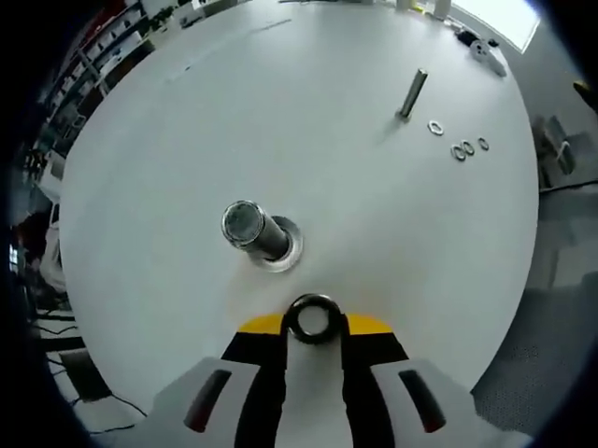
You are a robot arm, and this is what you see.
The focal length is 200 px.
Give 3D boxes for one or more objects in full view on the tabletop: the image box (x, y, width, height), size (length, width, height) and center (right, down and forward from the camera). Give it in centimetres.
- long metal bolt: [221, 201, 69, 59]; [2.1, 1.7, 6.7]; [-1.7, 0.9, 10.6] cm

